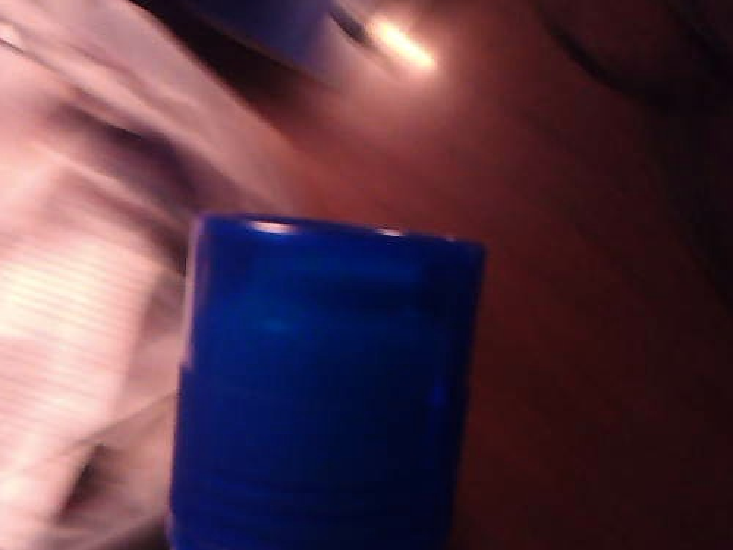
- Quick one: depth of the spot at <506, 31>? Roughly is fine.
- 25 centimetres.
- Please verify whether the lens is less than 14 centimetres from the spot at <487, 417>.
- No.
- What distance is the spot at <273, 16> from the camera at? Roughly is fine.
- 27 centimetres.
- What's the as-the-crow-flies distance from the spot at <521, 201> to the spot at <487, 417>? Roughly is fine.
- 8 centimetres.
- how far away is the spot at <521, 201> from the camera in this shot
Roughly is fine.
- 24 centimetres.
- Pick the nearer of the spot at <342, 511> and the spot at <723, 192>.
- The spot at <342, 511>.
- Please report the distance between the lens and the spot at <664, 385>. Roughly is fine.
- 22 centimetres.
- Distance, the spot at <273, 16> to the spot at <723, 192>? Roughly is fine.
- 18 centimetres.
